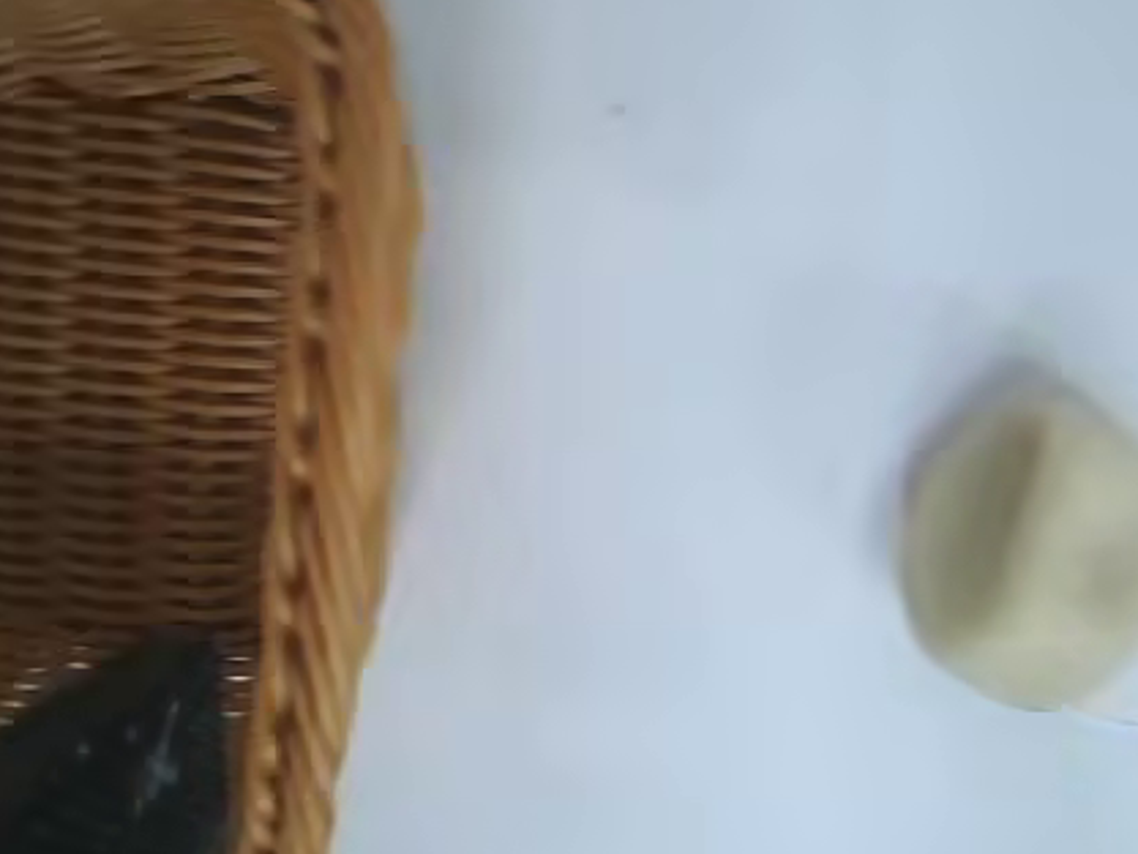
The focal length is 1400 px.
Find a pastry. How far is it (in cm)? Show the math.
Pixel: (1041, 544)
Edges: (935, 448), (1137, 650)
Size in pixels = sqrt((1137 - 935)^2 + (650 - 448)^2) = 286 px
Actual size ≈ 6.0 cm
Depth = focal length * actual size / size in pixels = 1400 * 6.0 / 286 = 29.4 cm
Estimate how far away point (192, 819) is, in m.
0.114
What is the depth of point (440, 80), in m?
0.307
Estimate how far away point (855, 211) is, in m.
0.303
